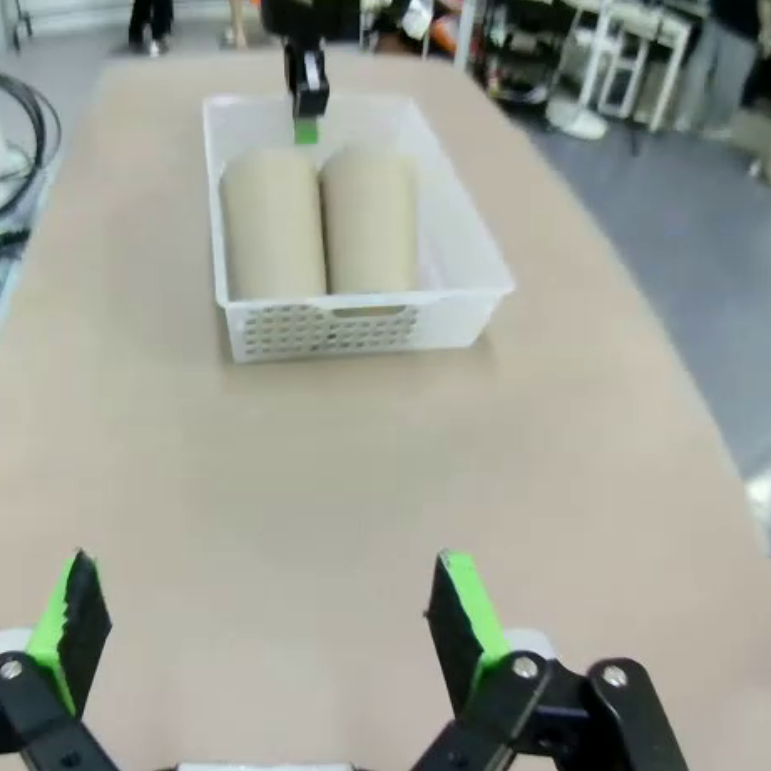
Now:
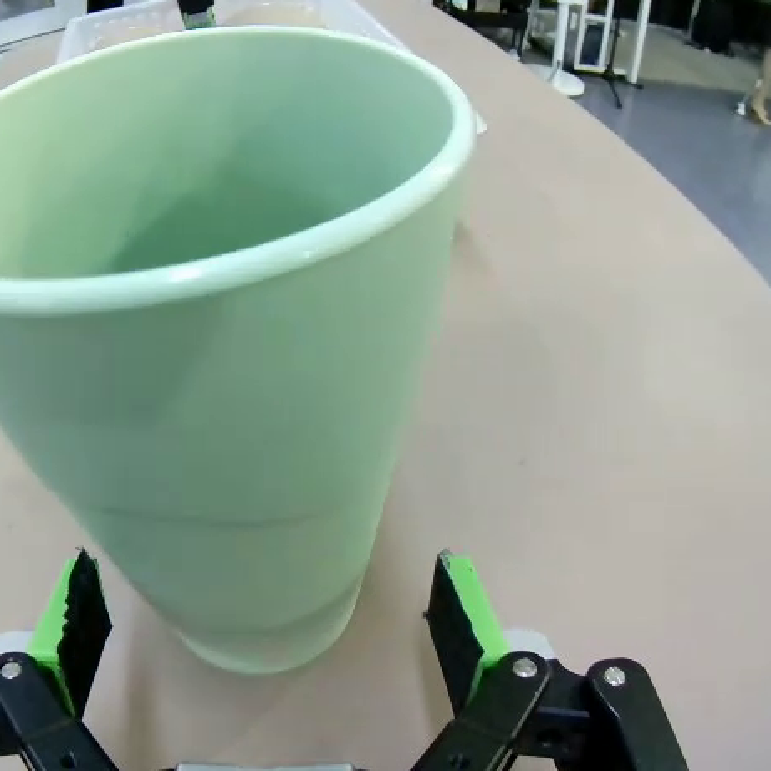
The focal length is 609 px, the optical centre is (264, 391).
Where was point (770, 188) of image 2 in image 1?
[768, 251]
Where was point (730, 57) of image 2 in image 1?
[752, 111]
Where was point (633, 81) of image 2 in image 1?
[652, 130]
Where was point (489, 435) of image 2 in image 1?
[487, 486]
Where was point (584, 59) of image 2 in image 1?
[609, 99]
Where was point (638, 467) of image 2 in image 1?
[573, 516]
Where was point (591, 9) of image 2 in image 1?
[622, 54]
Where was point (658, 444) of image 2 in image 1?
[588, 503]
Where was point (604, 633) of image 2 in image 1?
[539, 607]
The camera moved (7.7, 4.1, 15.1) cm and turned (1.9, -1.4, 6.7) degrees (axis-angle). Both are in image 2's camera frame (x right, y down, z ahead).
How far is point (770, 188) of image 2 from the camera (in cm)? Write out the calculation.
In image 1: (768, 251)
Lens distortion: too large to triangulate
Estimated depth: about 190.9 cm
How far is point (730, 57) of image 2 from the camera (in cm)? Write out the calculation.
In image 1: (752, 111)
Lens distortion: too large to triangulate
Estimated depth: about 320.3 cm
